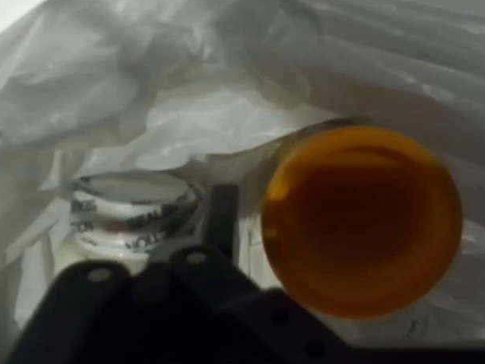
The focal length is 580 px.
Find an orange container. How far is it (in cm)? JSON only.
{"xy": [361, 224], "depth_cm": 14.8}
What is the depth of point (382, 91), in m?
0.140
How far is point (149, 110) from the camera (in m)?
0.162
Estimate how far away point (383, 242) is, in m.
0.147
